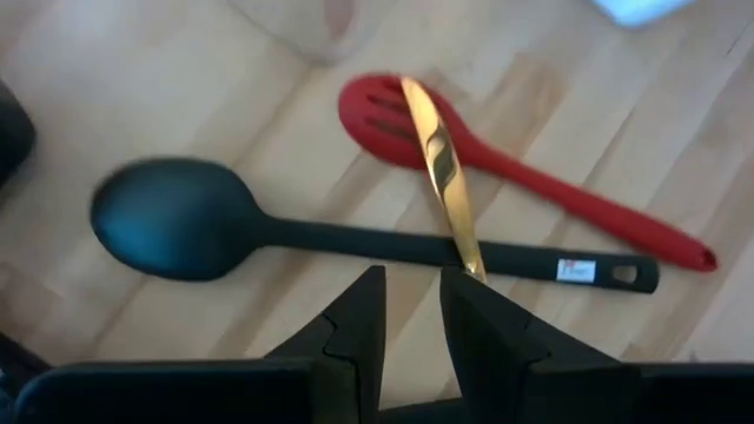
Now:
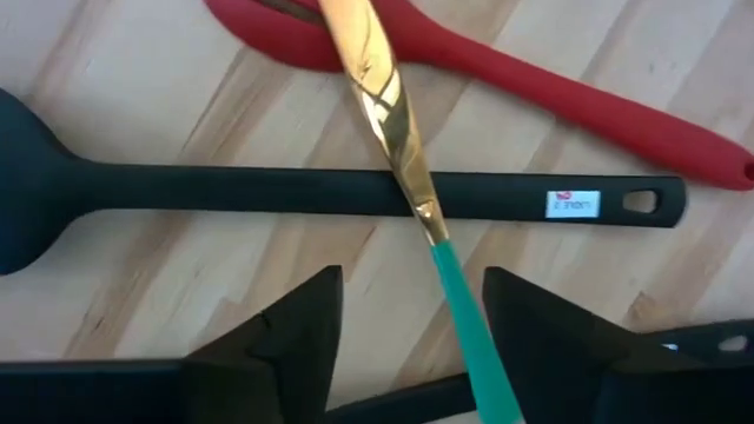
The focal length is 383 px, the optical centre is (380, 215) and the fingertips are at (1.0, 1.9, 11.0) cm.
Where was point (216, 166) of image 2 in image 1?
[336, 225]
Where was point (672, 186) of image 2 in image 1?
[647, 263]
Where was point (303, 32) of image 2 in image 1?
[401, 145]
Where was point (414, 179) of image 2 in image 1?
[467, 244]
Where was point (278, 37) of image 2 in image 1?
[383, 144]
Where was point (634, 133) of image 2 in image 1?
[620, 224]
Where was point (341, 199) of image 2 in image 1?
[416, 254]
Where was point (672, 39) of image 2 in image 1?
[645, 163]
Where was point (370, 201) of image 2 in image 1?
[436, 255]
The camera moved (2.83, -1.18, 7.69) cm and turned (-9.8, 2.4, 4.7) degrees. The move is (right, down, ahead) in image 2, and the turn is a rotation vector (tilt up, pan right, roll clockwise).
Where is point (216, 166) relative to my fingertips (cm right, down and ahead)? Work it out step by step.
Same point in image 1: (336, 225)
Lens distortion: small
Corrected for the turn = (336, 225) rotated by (9.8, -2.4, -4.7) degrees = (317, 163)
Disparity in x = 317 - 216 = 101 px
Pixels from centre = 317 - 380 = -63 px
Depth = (focal length * move right - pixels from centre * move ahead) / disparity = (383 * 2.83 - (-63) * 7.69) / 101 = (1083.89 - (-484.47)) / 101 = 1568.36 / 101 = 15.5 cm
Right of the camera = (x - centre x) * depth / focal length = (216 - 380) * 15.5 / 383 = -6.6 cm
Down from the camera = (y - centre y) * depth / focal length = (166 - 215) * 15.5 / 383 = -2.0 cm
Offset = (right, down, depth) - fingertips = (-6.6, -2.0, 15.5) - (1.0, 1.9, 11.0) = (-7.6, -3.9, 4.5) cm
Between the fingers? no
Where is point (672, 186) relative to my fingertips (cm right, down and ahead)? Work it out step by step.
Same point in image 1: (647, 263)
Lens distortion: small
Corrected for the turn = (647, 263) rotated by (9.8, -2.4, -4.7) degrees = (624, 176)
Disparity in x = 624 - 672 = -48 px
Pixels from centre = 624 - 380 = 244 px
Depth = (focal length * move right - pixels from centre * move ahead) / disparity = (383 * 2.83 - 244 * 7.69) / (-48) = (1083.89 - 1876.36) / (-48) = -792.47 / (-48) = 16.5 cm
Right of the camera ~ 12.7 cm
Down from the camera ~ -1.3 cm
Offset = (right, down, depth) - fingertips = (12.7, -1.3, 16.5) - (1.0, 1.9, 11.0) = (11.7, -3.2, 5.5) cm
Between the fingers? no
